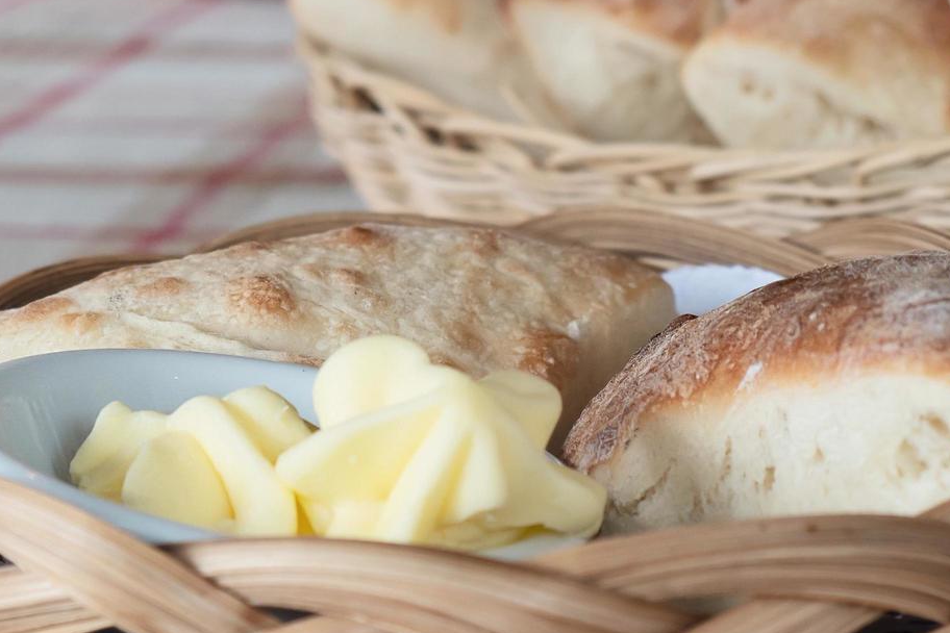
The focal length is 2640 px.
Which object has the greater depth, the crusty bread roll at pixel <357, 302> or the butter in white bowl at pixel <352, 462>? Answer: the crusty bread roll
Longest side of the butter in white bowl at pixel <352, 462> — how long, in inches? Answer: 2.9in
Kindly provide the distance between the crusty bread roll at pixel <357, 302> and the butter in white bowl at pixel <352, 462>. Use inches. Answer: 3.1in
